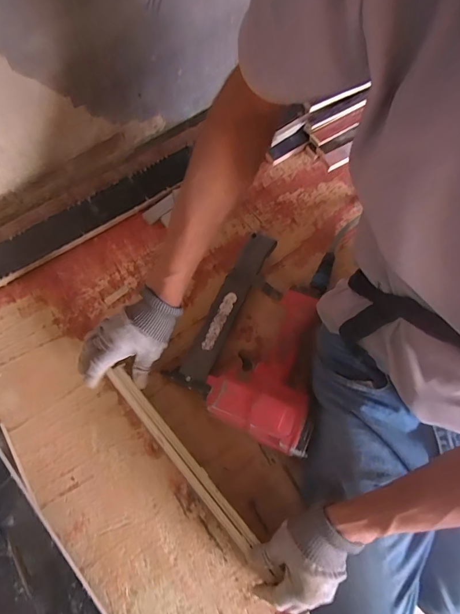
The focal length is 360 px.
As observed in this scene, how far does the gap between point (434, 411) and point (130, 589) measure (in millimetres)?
458

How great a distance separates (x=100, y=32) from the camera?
640mm

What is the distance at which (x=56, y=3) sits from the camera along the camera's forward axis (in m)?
0.560

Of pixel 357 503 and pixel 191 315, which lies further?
pixel 191 315

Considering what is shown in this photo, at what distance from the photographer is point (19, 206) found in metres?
0.720

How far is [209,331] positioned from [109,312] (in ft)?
0.606

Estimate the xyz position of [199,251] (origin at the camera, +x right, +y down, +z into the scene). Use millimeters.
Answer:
(-42, -67, 476)

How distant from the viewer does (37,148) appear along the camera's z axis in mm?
656

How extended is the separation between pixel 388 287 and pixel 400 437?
7.61 inches

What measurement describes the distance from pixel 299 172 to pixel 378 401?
1.675 ft

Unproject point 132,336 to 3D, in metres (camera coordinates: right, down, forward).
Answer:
(-0.134, 0.044, 0.482)

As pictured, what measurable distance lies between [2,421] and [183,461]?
292mm

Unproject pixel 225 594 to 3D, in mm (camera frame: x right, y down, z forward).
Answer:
(-7, 401, 460)

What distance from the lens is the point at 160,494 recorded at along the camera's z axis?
19.80 inches

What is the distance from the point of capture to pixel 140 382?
0.520 meters

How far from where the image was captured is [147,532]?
0.480 m

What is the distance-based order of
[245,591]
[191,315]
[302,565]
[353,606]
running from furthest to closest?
[191,315] > [245,591] > [353,606] > [302,565]

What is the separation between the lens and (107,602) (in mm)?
439

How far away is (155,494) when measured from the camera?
0.502 meters

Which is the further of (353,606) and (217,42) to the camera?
(217,42)

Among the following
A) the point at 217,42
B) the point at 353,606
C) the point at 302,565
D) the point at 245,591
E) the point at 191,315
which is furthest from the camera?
the point at 217,42

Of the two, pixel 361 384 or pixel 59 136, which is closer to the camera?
pixel 361 384

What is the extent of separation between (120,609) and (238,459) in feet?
0.845
